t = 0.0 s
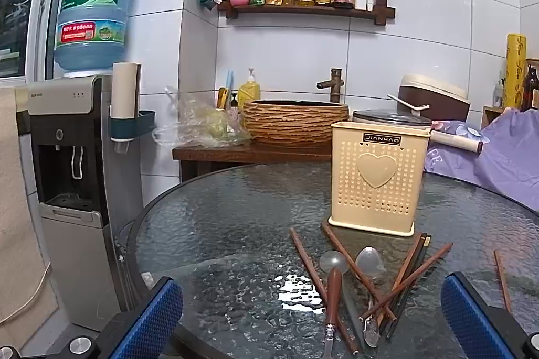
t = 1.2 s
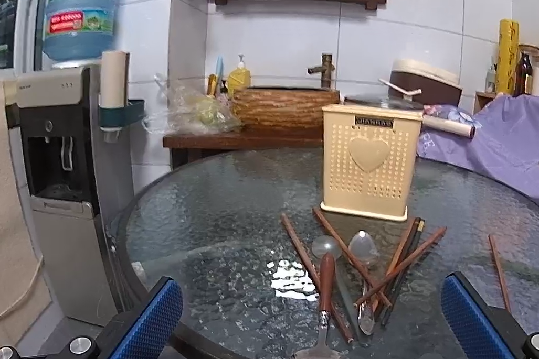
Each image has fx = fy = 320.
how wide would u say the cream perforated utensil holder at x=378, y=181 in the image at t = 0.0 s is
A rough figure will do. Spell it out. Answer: One hundred thirty-two millimetres
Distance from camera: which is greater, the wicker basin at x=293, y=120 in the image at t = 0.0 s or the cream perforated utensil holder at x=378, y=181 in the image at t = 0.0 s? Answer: The wicker basin
